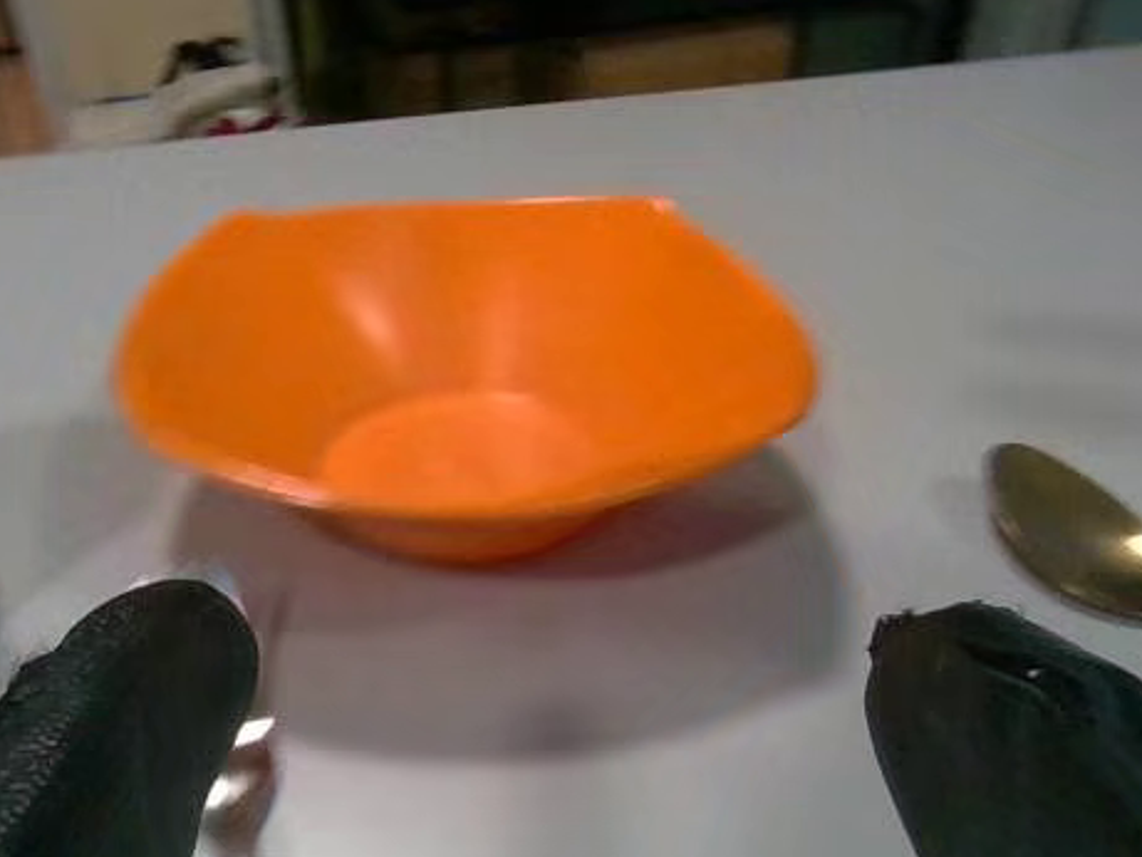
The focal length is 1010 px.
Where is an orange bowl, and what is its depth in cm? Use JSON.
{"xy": [452, 377], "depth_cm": 33.3}
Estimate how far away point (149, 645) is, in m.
0.08
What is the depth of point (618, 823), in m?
0.21
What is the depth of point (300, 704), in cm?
23.5
